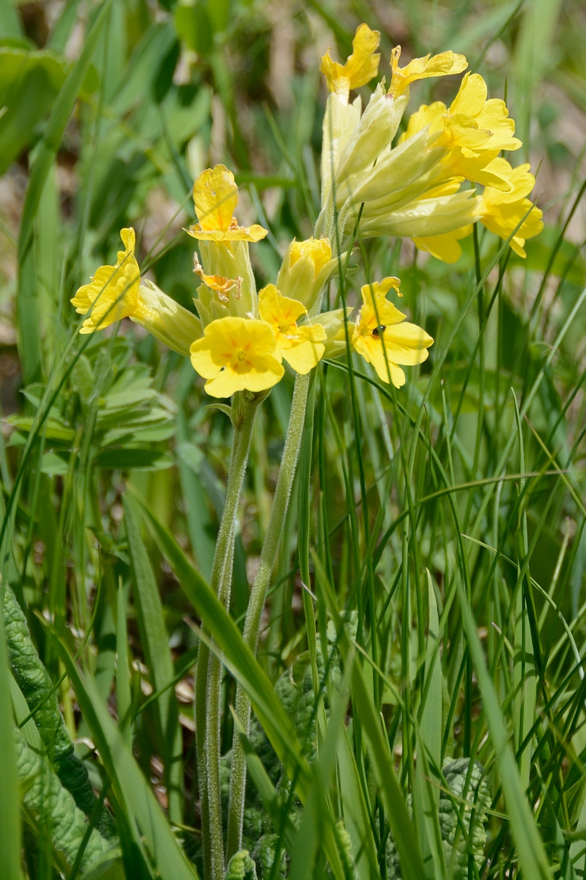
(1) How wide is the yellow flower at (469, 133), so I know how far to open the claw?
Solution: 1.5 centimeters
(2) Estimate the camera's range to the five-petaled yellow flower at (387, 334).
Solution: 16.8 centimeters
